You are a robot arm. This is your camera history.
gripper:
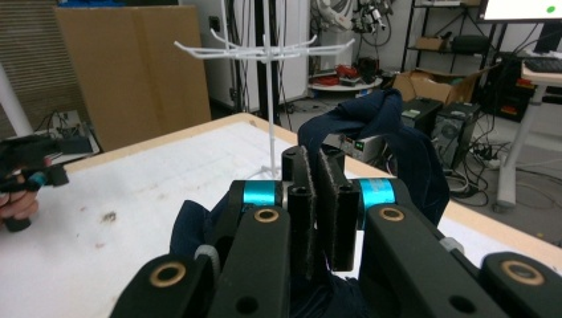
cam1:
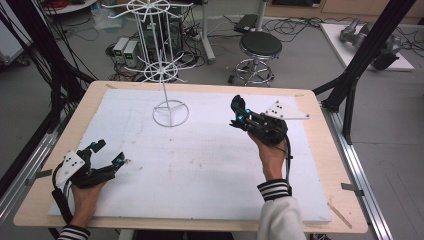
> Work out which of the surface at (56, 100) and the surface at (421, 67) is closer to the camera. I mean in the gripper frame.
The surface at (56, 100)
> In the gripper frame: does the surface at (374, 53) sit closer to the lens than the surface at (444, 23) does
Nope
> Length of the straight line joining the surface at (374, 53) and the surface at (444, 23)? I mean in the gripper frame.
0.77 m
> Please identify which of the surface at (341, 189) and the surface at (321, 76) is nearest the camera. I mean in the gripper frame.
The surface at (341, 189)
